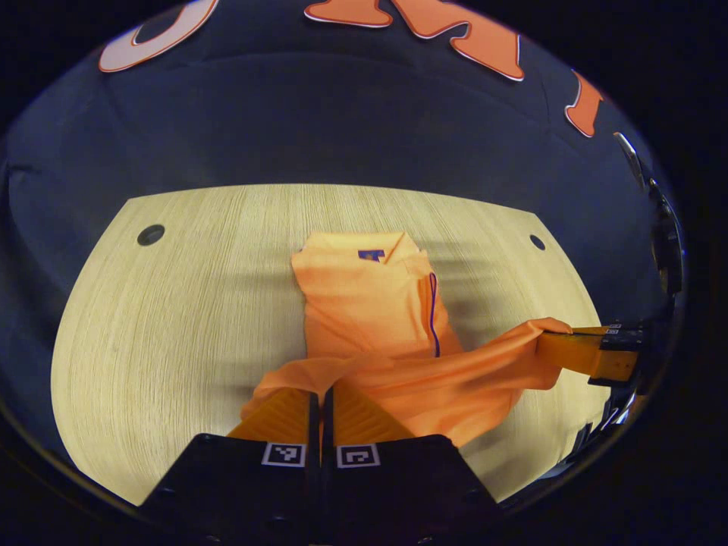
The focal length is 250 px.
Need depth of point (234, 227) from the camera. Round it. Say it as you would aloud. Thirty-one centimetres.
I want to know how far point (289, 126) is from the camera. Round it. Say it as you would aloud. Twenty-eight centimetres.
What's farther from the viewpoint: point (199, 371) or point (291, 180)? Point (291, 180).
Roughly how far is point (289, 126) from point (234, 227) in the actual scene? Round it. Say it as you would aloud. Nineteen centimetres.
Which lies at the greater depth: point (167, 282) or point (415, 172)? Point (415, 172).
